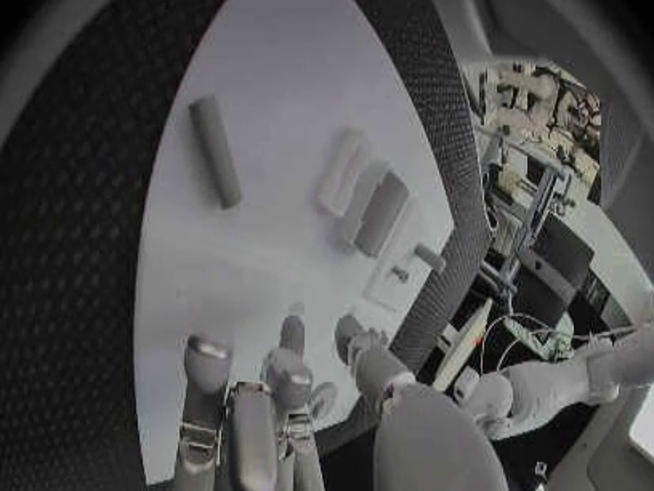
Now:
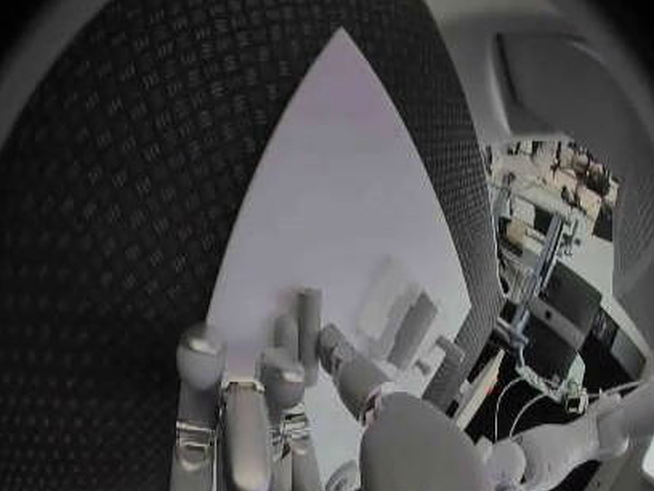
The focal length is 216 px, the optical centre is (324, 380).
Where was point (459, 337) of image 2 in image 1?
[442, 260]
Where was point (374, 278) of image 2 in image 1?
[334, 149]
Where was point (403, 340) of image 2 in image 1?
[371, 223]
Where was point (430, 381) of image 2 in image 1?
[413, 300]
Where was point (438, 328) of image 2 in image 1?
[416, 235]
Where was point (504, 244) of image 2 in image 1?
[495, 192]
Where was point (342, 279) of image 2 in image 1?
[296, 142]
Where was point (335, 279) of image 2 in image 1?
[289, 141]
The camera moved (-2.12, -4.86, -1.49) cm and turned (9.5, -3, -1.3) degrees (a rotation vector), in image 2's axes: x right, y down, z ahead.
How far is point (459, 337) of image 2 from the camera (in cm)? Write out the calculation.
Match in image 1: (442, 260)
Lens distortion: too large to triangulate
Depth by eye ~ 37.1 cm
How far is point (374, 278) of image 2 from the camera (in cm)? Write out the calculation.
Match in image 1: (334, 149)
Lens distortion: too large to triangulate
Depth by eye ~ 15.6 cm
